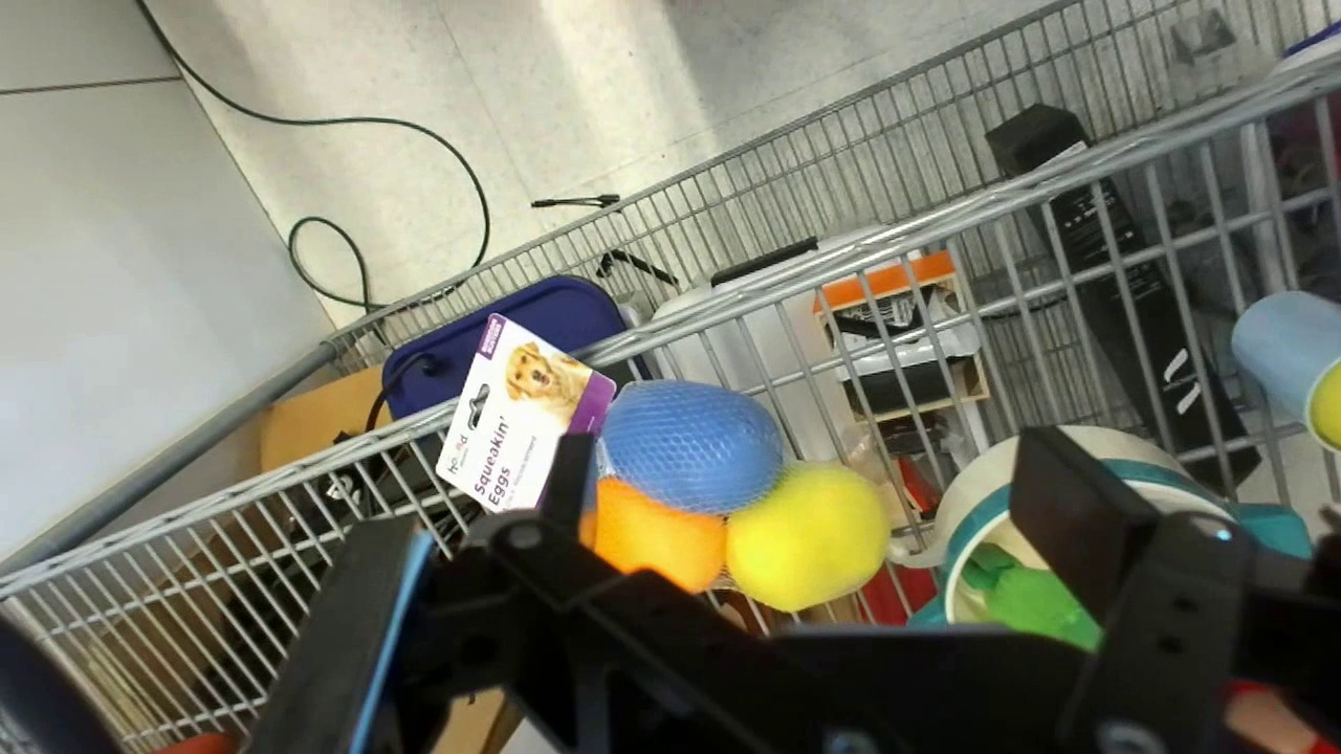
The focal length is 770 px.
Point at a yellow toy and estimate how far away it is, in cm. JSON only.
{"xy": [808, 537], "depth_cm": 34.6}
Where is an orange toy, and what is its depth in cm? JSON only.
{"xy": [667, 540], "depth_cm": 35.7}
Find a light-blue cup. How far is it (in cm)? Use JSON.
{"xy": [1287, 331], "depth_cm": 29.6}
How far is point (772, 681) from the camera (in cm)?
7.7
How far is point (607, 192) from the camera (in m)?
1.07
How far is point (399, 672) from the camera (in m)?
0.09
